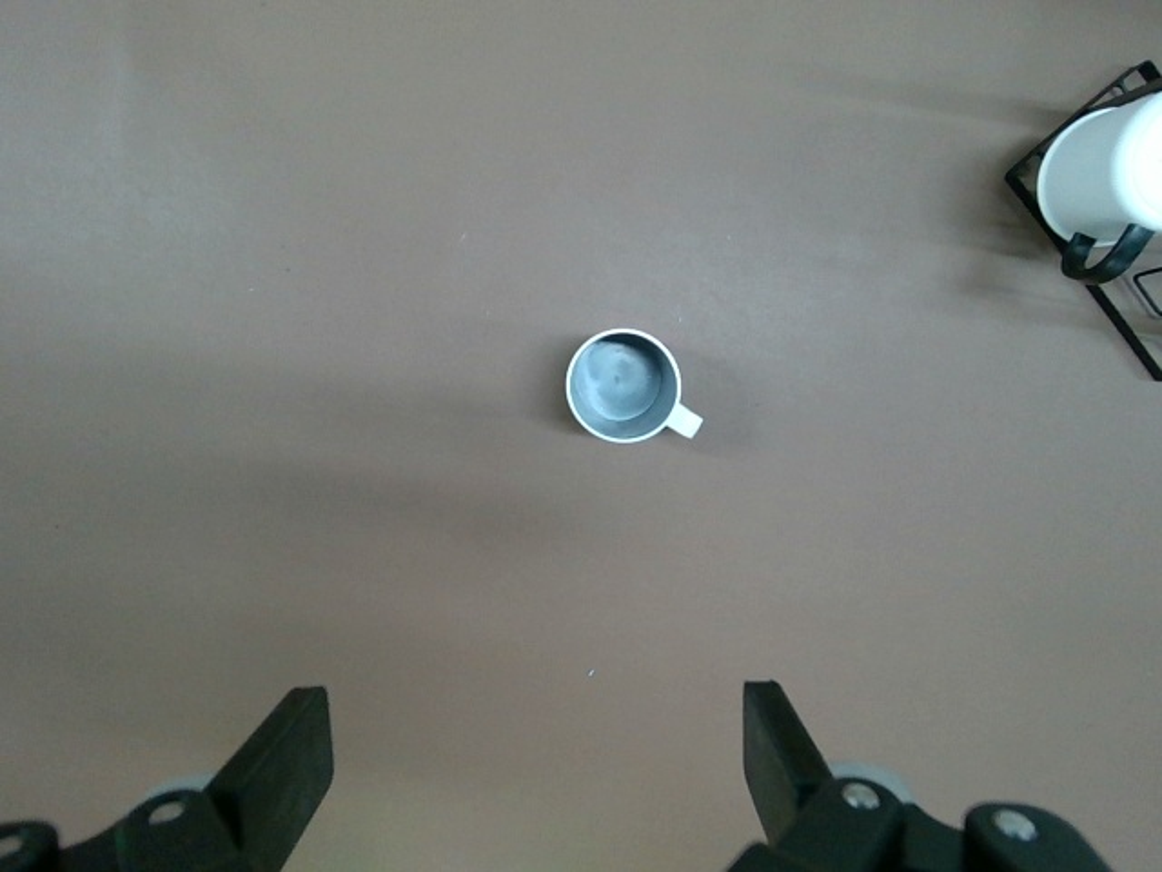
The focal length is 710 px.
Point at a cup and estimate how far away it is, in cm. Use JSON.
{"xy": [623, 380], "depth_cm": 58.9}
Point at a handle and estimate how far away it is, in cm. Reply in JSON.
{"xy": [1072, 258], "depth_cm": 49.7}
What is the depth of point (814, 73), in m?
0.556
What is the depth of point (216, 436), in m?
0.606
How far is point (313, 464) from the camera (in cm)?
60.8
